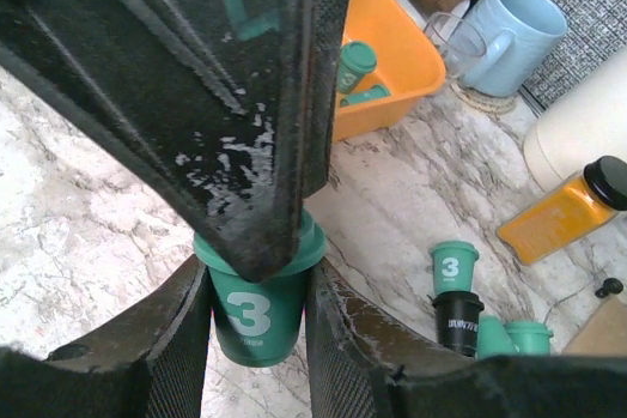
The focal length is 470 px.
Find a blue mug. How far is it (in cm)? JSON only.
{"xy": [522, 25], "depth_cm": 45.9}
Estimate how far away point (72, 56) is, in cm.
7.6
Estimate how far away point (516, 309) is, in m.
0.39
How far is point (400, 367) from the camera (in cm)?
6.4
